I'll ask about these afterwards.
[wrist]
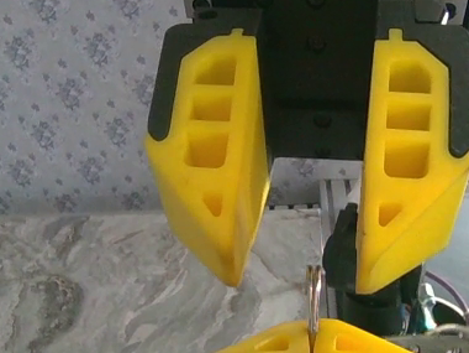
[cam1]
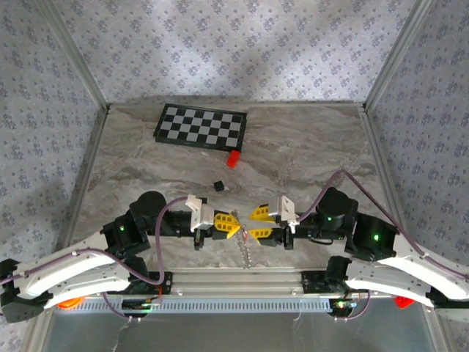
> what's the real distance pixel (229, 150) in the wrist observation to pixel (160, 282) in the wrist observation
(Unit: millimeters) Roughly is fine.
approximately 518 mm
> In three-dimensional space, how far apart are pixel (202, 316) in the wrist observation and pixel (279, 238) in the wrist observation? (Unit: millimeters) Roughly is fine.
approximately 159 mm
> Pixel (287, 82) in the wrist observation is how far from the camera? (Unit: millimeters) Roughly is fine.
approximately 164 mm
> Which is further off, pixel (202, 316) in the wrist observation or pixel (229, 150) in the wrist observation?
pixel (202, 316) in the wrist observation
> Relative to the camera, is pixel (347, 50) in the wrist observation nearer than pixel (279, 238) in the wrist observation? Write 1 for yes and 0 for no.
1
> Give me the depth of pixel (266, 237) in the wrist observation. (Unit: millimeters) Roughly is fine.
approximately 666 mm
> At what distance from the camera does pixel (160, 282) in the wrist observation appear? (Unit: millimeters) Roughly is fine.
approximately 611 mm
